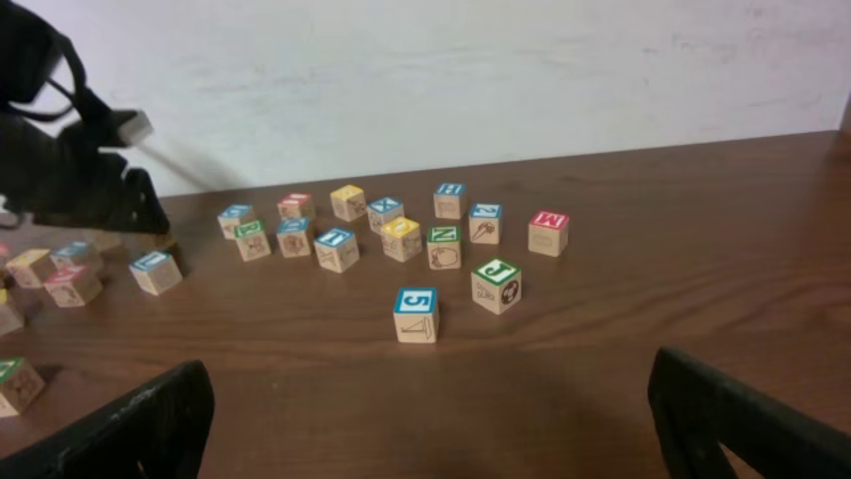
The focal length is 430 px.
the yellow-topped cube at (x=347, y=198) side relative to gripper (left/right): Left
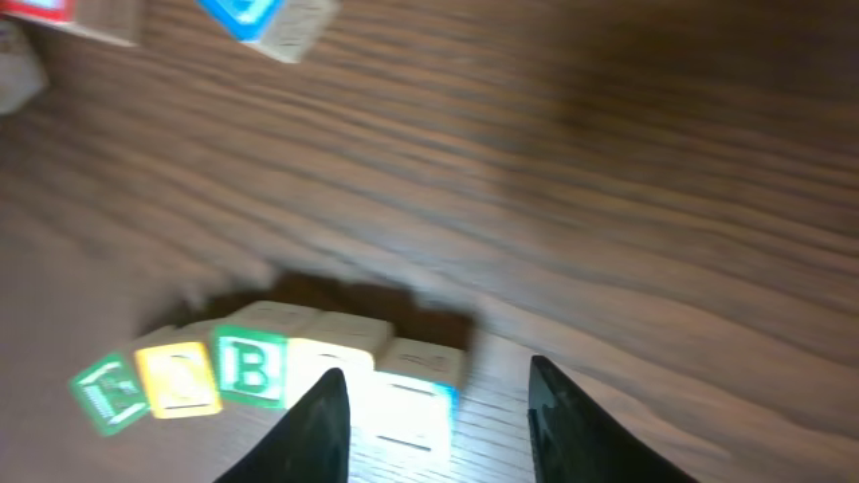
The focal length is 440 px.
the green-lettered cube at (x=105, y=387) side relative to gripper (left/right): Left
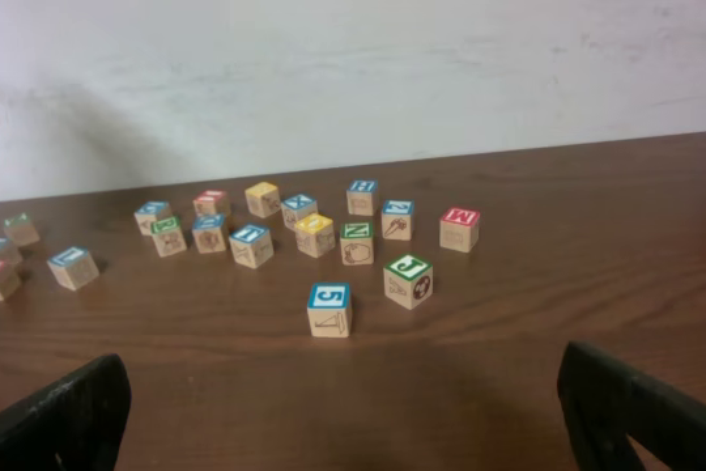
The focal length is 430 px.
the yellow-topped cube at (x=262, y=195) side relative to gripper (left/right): Left
